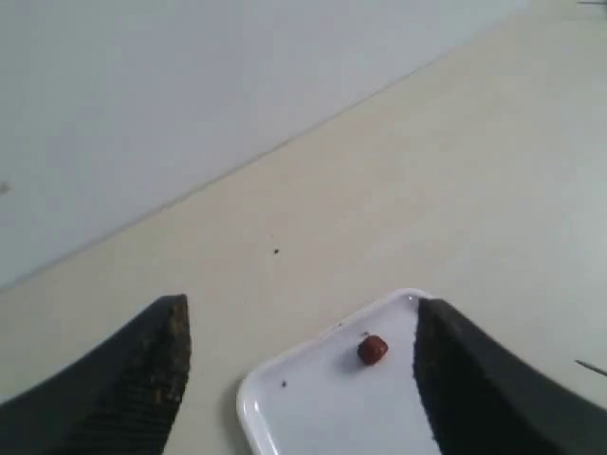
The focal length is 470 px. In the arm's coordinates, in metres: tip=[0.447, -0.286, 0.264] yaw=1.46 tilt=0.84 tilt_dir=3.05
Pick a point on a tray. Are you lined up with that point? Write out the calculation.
Tray: pixel (322, 417)
Where the gripper would land if lowered vertically: (312, 412)
Error right in the image ≈ 0.008 m
Error up in the image ≈ -0.003 m
Image right, in the arm's axes = (cos(yaw), sin(yaw)) = (cos(1.46), sin(1.46)) = (0.111, 0.994)
Image up, in the arm's axes = (-sin(yaw), cos(yaw)) = (-0.994, 0.111)
Move = error right × image right + error up × image up = 0.008 × (0.111, 0.994) + (-0.003) × (-0.994, 0.111) = (0.004, 0.008) m
Goal = tip + move = (0.447, -0.286) + (0.004, 0.008) = (0.451, -0.278) m
Distance to move = √(0.004² + 0.008²) = 0.009 m
Lined up (within 0.02 m)? 0.009 < 0.02, so yes
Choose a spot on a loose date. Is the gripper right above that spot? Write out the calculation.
Loose date: pixel (372, 350)
Where the gripper would land if lowered vertically: (312, 412)
Error right in the image ≈ 0.048 m
Error up in the image ≈ 0.045 m
Image right, in the arm's axes = (cos(yaw), sin(yaw)) = (cos(1.46), sin(1.46)) = (0.111, 0.994)
Image up, in the arm's axes = (-sin(yaw), cos(yaw)) = (-0.994, 0.111)
Move = error right × image right + error up × image up = 0.048 × (0.111, 0.994) + 0.045 × (-0.994, 0.111) = (-0.039, 0.053) m
Goal = tip + move = (0.447, -0.286) + (-0.039, 0.053) = (0.408, -0.233) m
Distance to move = √((-0.039)² + 0.053²) = 0.066 m
Lined up (within 0.02 m)? 0.066 ≥ 0.02, so no
